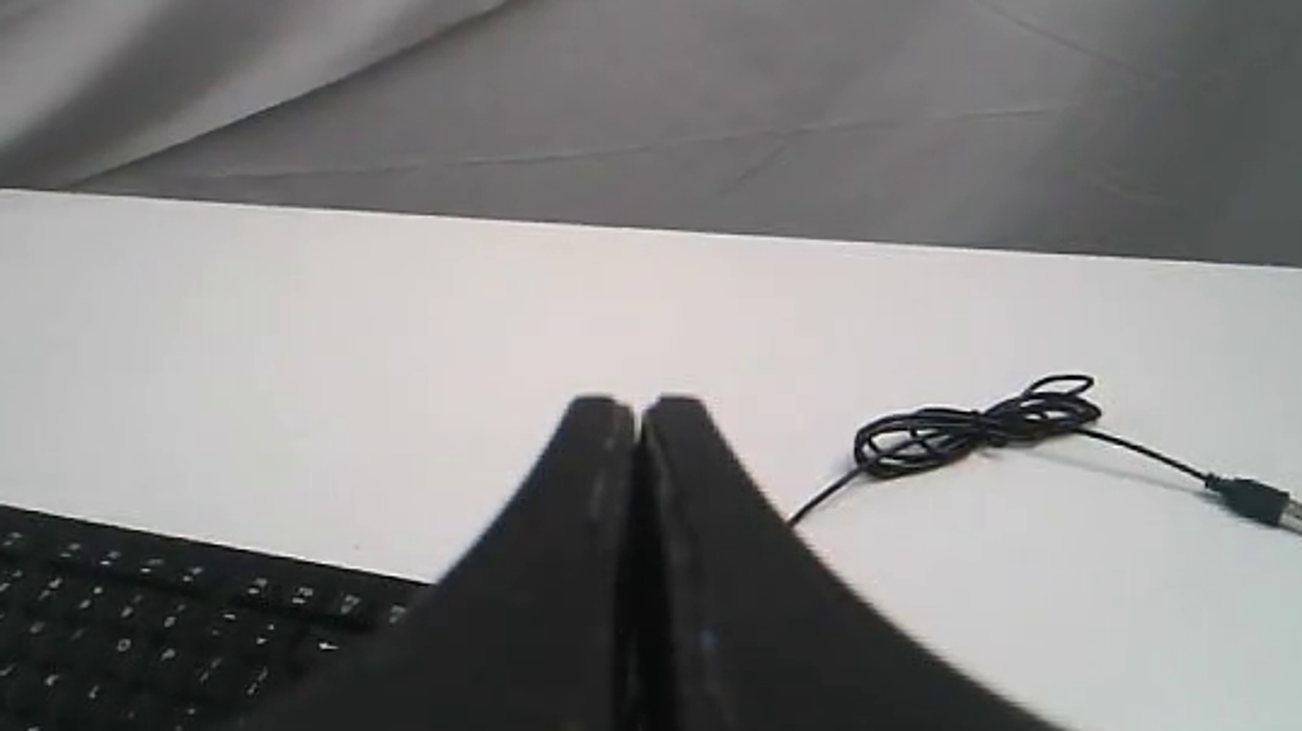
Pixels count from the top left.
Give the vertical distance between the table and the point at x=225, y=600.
Its height is 0.9 inches.
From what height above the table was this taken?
It's 12.8 inches up.
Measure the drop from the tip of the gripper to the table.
I'd estimate 9.6 inches.
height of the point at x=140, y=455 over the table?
It's 0.0 inches up.
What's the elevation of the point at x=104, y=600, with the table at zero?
Its height is 0.9 inches.
